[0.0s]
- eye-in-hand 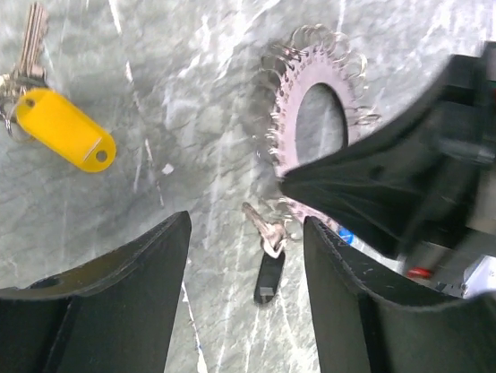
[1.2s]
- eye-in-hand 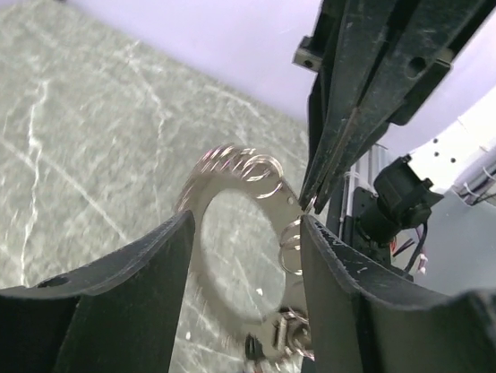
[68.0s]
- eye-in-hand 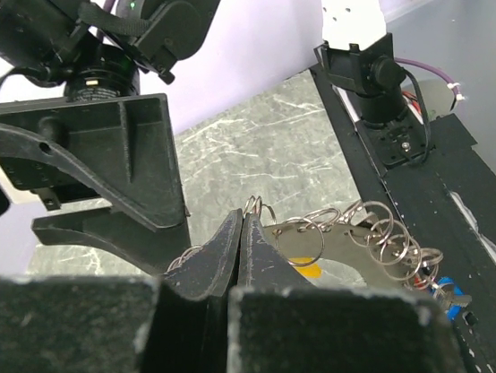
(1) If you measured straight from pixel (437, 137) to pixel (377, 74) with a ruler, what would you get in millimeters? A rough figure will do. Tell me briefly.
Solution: Just about 127 mm.
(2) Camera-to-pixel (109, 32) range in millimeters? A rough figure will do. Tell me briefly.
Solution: About 258 mm.
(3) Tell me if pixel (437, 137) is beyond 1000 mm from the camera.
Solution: no
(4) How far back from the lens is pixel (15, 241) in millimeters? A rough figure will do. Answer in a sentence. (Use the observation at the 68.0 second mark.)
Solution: It's roughly 775 mm from the lens.
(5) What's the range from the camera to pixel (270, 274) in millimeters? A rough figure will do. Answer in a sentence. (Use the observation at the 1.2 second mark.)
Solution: It's about 472 mm away.
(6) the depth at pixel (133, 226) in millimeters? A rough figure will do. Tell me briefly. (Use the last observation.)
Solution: Approximately 227 mm.
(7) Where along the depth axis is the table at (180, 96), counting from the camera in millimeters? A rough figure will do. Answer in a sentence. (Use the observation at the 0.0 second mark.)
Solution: The depth is 205 mm.
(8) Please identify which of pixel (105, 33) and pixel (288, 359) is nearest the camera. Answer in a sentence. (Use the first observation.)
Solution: It's pixel (105, 33).
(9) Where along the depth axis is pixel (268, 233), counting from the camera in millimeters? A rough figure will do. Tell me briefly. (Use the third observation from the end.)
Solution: Close to 268 mm.
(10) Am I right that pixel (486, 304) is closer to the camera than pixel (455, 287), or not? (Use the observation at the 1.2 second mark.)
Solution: yes
